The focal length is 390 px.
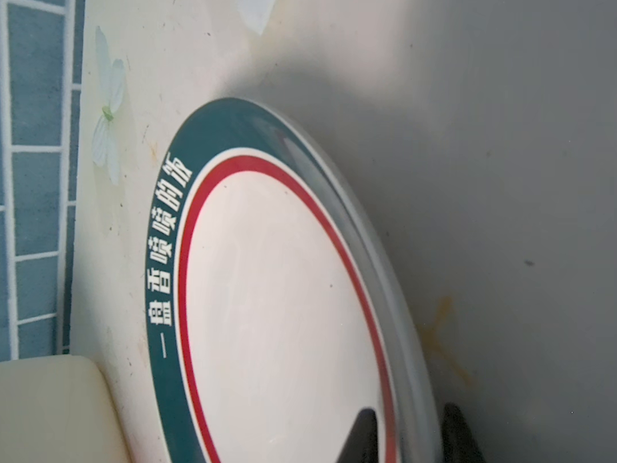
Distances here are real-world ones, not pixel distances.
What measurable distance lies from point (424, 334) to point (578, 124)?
0.060 m

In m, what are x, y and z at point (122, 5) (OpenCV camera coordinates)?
(-0.116, -0.139, 0.281)

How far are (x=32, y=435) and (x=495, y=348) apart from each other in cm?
37.3

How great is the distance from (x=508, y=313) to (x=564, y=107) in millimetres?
42

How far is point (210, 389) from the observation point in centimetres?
20.5

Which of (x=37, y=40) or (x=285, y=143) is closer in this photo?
(x=285, y=143)

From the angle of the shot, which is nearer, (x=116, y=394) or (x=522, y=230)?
(x=522, y=230)

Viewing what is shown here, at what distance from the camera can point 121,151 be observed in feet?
1.029

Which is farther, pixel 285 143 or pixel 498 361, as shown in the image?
pixel 285 143

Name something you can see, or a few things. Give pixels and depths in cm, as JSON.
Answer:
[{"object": "red-ringed plate", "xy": [273, 323], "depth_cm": 15.2}]

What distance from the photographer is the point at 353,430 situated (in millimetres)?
88

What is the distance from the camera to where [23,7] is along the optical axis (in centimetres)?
36.6

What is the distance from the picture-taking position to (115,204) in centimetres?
34.1

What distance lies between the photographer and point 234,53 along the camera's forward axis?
0.167 m

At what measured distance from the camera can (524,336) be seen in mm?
75

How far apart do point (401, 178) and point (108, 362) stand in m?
0.383

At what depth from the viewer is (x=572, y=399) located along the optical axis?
0.222 feet

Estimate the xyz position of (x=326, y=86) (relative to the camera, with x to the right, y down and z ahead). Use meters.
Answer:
(0.007, -0.042, 0.121)
